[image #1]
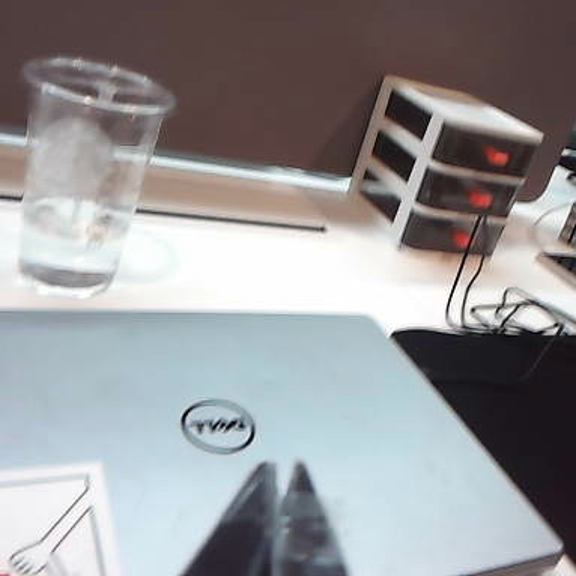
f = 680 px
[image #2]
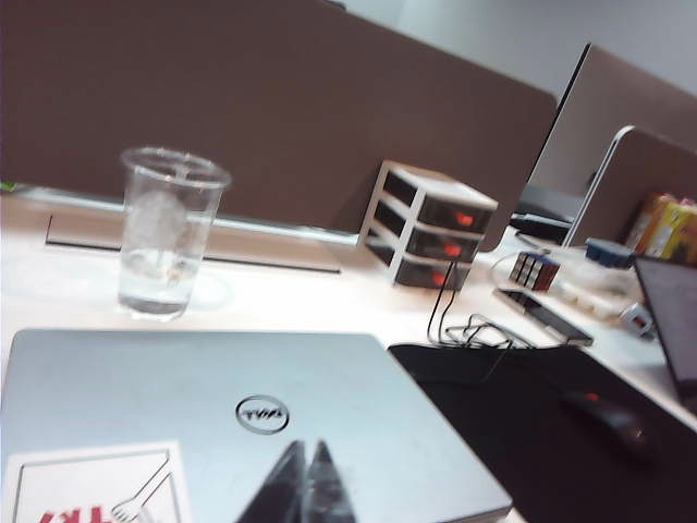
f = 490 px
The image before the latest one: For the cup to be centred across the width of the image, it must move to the right.
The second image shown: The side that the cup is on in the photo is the left.
